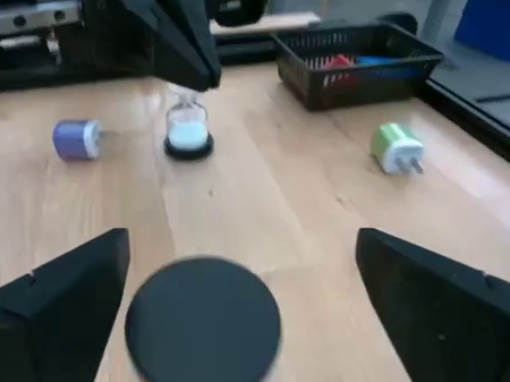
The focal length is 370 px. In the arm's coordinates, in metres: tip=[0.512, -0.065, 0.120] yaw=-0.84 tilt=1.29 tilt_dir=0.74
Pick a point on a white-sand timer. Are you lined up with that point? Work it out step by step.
White-sand timer: pixel (188, 139)
Where the gripper would land if lowered vertically: below the picture
Offset right in the picture ≈ -0.030 m
Offset up in the picture ≈ 0.203 m
Picture right, in the arm's axes = (cos(yaw), sin(yaw)) = (cos(-0.84), sin(-0.84)) = (0.667, -0.745)
Picture up, in the arm's axes = (-sin(yaw), cos(yaw)) = (0.745, 0.667)
Move = offset right × picture right + offset up × picture up = -0.030 × (0.667, -0.745) + 0.203 × (0.745, 0.667) = (0.131, 0.158) m
Goal = tip + move = (0.512, -0.065) + (0.131, 0.158) = (0.643, 0.093) m
Distance to move = √(0.131² + 0.158²) = 0.205 m
Lined up (within 0.02 m)? 0.205 ≥ 0.02, so no
